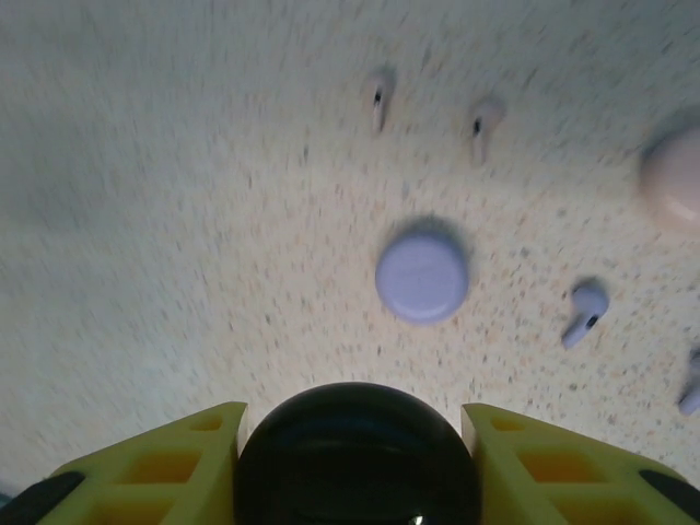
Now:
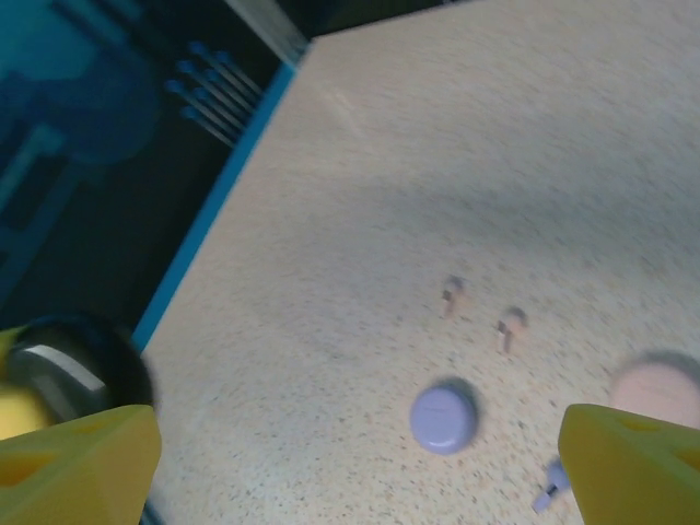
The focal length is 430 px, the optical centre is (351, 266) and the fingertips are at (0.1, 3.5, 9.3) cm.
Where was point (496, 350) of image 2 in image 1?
[468, 163]
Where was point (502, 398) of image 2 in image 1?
[492, 226]
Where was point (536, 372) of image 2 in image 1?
[531, 179]
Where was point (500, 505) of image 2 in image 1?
[519, 354]
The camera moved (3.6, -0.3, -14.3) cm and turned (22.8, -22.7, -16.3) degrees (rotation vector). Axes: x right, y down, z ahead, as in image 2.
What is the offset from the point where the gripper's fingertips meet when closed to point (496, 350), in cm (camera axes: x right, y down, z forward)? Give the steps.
Same point in image 1: (468, 163)
Lens distortion: small
Corrected for the turn = (468, 163) rotated by (-22.8, 22.7, 16.3) degrees = (691, 408)
Shift in x = 691 − 496 = 195 px
Pixels from centre = 691 − 351 = 340 px
Depth = (focal length × move right − pixels from centre × move ahead) / shift = (430 × 3.6 − 340 × (-14.3)) / 195 = (1548 − (-4862)) / 195 = 6410 / 195 = 32.9 cm
Right of the camera = (x − centre x) × depth / focal length = (496 − 351) × 32.9 / 430 = 11.1 cm
Down from the camera = (y − centre y) × depth / focal length = (350 − 266) × 32.9 / 430 = 6.4 cm
From the fingertips = (right, down, depth) − fingertips = (11.1, 6.4, 32.9) − (0.1, 3.5, 9.3) = (11.0, 2.9, 23.6) cm
Between the fingers? no
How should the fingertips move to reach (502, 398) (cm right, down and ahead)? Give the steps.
Same point in image 1: (492, 226)
Lens distortion: small
Corrected for the turn = (492, 226) rotated by (-22.8, 22.7, 16.3) degrees = (723, 503)
Shift in x = 723 − 502 = 221 px
Pixels from centre = 723 − 351 = 372 px
Depth = (focal length × move right − pixels from centre × move ahead) / shift = (430 × 3.6 − 372 × (-14.3)) / 221 = (1548 − (-5319.6)) / 221 = 6867.6 / 221 = 31.1 cm
Right of the camera = (x − centre x) × depth / focal length = (502 − 351) × 31.1 / 430 = 10.9 cm
Down from the camera = (y − centre y) × depth / focal length = (398 − 266) × 31.1 / 430 = 9.5 cm
From the fingertips = (right, down, depth) − fingertips = (10.9, 9.5, 31.1) − (0.1, 3.5, 9.3) = (10.8, 6.0, 21.8) cm
Between the fingers? no
